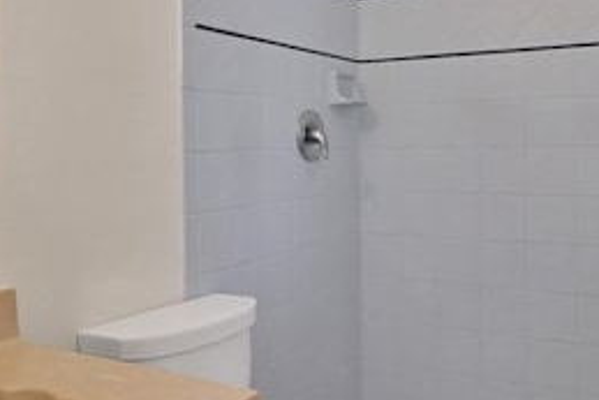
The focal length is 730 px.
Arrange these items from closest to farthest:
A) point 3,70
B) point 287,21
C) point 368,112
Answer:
1. point 3,70
2. point 287,21
3. point 368,112

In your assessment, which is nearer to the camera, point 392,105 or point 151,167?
point 151,167

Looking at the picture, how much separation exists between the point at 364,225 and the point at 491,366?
0.65 m

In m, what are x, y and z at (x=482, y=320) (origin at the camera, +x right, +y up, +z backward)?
(0.62, -0.40, -2.48)

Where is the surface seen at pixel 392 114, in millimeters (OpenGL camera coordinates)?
(331, 308, -2586)

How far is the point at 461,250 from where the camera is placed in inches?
98.2

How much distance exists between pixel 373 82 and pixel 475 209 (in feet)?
1.91

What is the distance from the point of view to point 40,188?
138cm

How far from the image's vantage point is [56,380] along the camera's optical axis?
1.11 meters

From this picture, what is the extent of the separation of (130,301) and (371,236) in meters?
1.22

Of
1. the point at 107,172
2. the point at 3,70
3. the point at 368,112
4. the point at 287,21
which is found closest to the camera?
the point at 3,70

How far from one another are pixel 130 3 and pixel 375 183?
1.28 meters

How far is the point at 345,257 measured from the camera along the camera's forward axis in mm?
2578

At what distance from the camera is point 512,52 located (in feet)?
7.74

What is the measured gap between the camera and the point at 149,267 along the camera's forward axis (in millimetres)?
1664

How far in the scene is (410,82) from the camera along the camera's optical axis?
8.34 feet

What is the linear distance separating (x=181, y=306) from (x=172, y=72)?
0.54m

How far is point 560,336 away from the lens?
2347 mm

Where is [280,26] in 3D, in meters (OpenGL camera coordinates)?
(-0.05, 0.52, -2.17)

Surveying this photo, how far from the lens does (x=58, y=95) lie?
1.41m

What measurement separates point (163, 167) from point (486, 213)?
1206 mm

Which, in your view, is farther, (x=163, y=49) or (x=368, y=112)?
(x=368, y=112)
